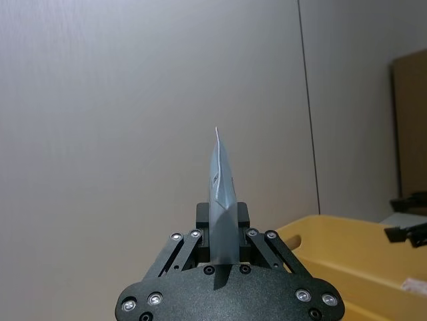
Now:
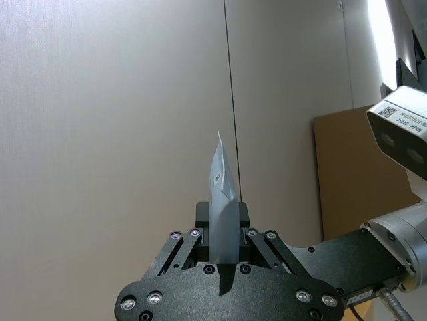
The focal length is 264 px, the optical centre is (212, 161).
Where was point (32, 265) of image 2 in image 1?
[130, 211]
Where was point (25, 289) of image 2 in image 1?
[127, 231]
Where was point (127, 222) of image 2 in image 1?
[206, 173]
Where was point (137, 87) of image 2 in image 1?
[207, 36]
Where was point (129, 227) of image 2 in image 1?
[208, 178]
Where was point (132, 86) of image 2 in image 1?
[202, 35]
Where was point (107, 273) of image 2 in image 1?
[193, 221]
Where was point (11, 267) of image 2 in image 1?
[115, 211]
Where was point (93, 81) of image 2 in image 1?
[166, 33]
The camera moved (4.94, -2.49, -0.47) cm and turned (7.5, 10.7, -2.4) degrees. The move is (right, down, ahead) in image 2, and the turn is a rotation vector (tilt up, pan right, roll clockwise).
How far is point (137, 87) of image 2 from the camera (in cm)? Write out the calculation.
Same point in image 1: (207, 36)
Lens distortion: small
Corrected for the turn = (207, 36) rotated by (-7.5, -10.7, 2.4) degrees = (163, 73)
Parallax in x = 163 - 137 = 26 px
Pixels from centre = 163 - 212 = -49 px
Depth = (focal length * move right - pixels from centre * move ahead) / parallax = (264 * 4.94 - (-49) * (-0.47)) / 26 = (1304.16 - 23.03) / 26 = 1281.13 / 26 = 49.3 cm
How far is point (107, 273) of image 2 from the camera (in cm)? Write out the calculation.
Same point in image 1: (193, 221)
Lens distortion: small
Corrected for the turn = (193, 221) rotated by (-7.5, -10.7, 2.4) degrees = (137, 259)
Parallax in x = 137 - 107 = 30 px
Pixels from centre = 137 - 212 = -75 px
Depth = (focal length * move right - pixels from centre * move ahead) / parallax = (264 * 4.94 - (-75) * (-0.47)) / 30 = (1304.16 - 35.25) / 30 = 1268.91 / 30 = 42.3 cm
